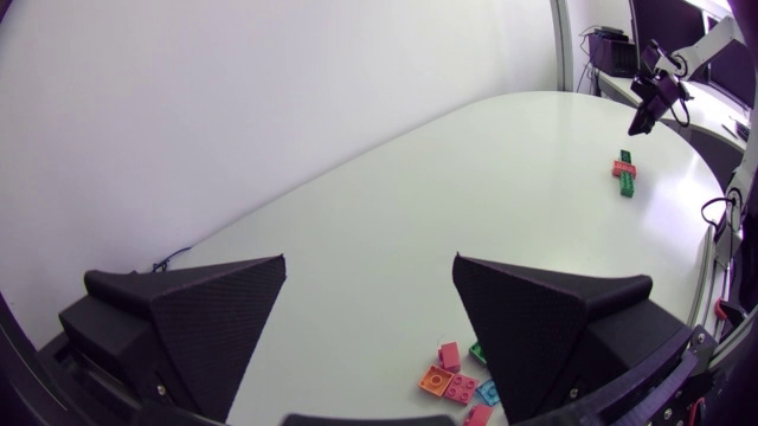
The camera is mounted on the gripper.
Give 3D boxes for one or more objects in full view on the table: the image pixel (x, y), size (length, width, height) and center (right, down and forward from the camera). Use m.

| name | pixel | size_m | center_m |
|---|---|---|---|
| orange toy brick | [436, 380] | [0.032, 0.030, 0.021] | [0.071, 0.204, 0.275] |

